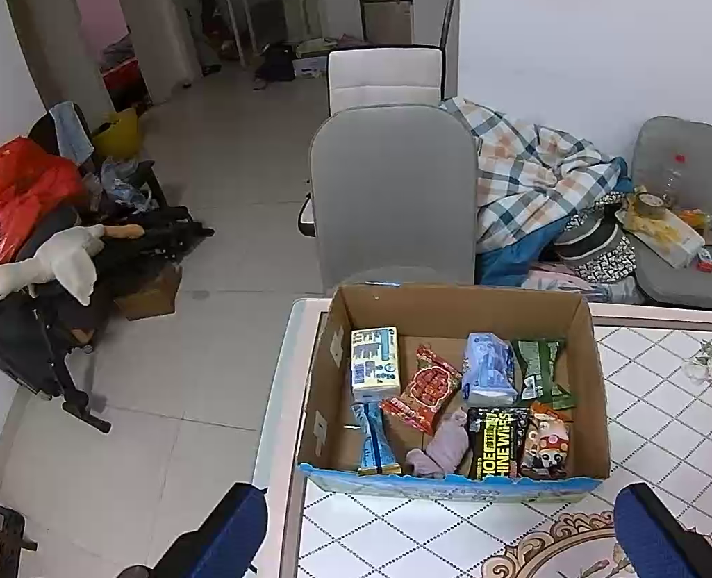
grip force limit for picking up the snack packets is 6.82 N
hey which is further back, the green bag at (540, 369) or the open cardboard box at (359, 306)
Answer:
the open cardboard box
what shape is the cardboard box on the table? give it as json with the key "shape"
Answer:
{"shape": "rectangular"}
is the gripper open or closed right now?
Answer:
it's open
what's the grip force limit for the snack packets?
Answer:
the grip force limit is 6.82 N.
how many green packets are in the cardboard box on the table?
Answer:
just one
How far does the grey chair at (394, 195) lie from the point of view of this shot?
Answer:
953 millimetres
